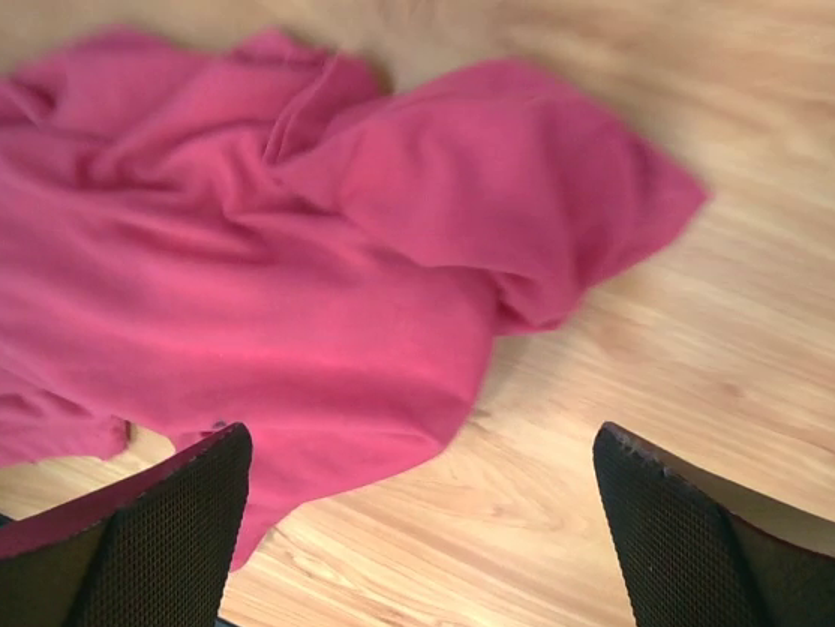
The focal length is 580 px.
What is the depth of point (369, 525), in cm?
30.9
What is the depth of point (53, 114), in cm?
22.8
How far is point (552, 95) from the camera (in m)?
0.18
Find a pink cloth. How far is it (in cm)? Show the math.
Location: (206, 240)
Opposite edges: (325, 493), (329, 54)
Apparent span = sqrt((329 - 325)^2 + (493 - 54)^2) = 439 px
Actual span: about 18.5 cm
Distance from the camera = focal length * actual span / apparent span = 580 * 18.5 / 439 = 24.4 cm
